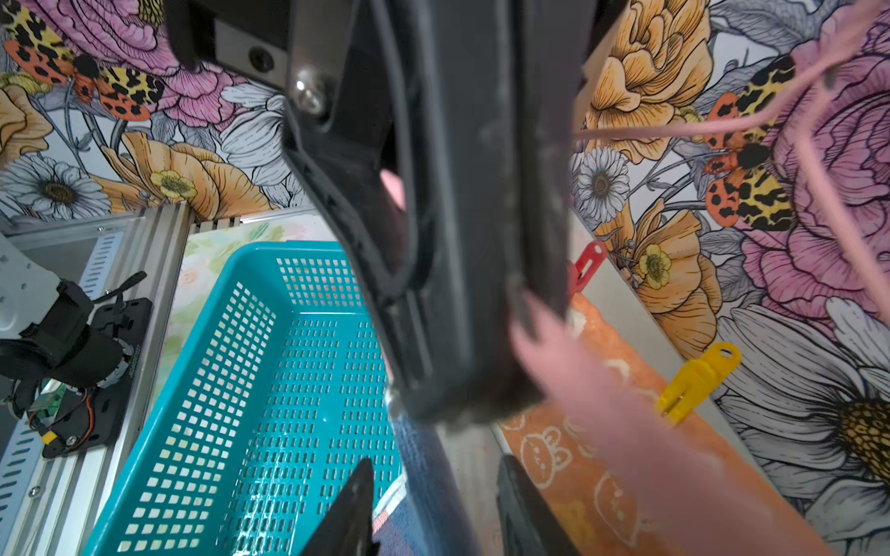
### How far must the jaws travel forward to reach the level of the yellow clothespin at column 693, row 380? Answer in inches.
Approx. 2.0 in.

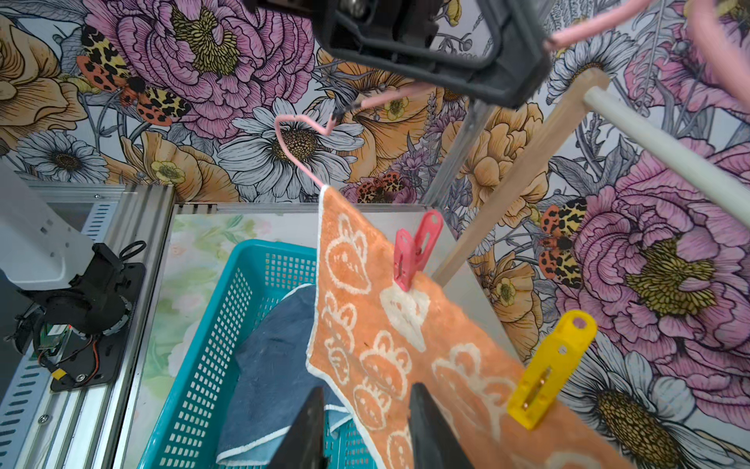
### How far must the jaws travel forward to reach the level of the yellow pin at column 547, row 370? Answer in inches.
Approx. 0.4 in.

